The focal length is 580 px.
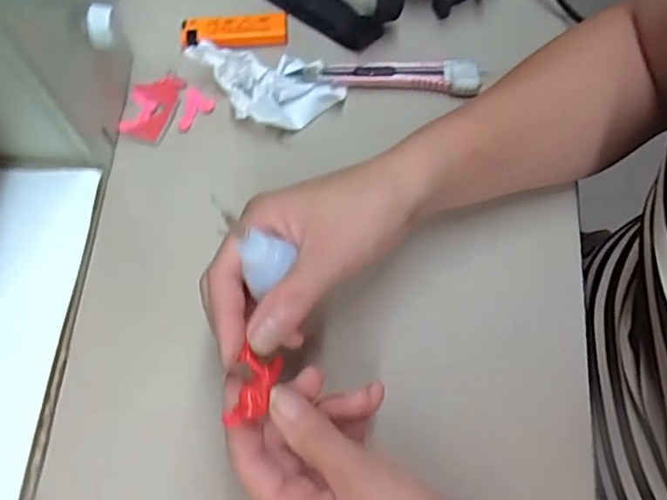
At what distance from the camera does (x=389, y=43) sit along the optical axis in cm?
44.6

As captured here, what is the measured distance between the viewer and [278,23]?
442 millimetres

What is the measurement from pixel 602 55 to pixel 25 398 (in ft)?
1.339

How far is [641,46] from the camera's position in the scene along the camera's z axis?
358 mm

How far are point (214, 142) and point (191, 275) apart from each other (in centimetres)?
9.9

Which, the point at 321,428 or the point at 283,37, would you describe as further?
the point at 283,37

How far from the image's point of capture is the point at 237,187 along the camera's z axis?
1.334ft

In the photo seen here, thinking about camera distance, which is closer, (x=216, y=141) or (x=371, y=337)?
(x=371, y=337)

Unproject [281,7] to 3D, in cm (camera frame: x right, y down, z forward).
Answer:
(-4.1, -19.0, 45.6)

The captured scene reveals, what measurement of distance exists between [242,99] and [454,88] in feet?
0.495

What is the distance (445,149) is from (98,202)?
0.225m

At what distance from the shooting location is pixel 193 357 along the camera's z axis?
0.364 meters

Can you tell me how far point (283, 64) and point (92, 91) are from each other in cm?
13.4

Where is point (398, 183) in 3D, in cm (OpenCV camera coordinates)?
(3.4, -3.5, 30.9)

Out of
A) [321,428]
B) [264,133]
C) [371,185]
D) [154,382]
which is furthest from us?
[264,133]

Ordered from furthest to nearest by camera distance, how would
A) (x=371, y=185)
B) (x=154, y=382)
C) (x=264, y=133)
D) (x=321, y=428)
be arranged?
(x=264, y=133)
(x=154, y=382)
(x=371, y=185)
(x=321, y=428)

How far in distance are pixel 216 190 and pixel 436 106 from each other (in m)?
0.168

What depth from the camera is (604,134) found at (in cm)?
36.7

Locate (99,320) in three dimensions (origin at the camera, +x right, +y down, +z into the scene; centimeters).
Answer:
(-14.6, 4.4, 35.7)

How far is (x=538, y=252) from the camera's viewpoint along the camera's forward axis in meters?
0.381

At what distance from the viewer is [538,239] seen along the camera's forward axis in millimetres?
382

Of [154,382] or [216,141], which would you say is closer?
[154,382]

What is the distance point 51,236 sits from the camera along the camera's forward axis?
1.224 feet
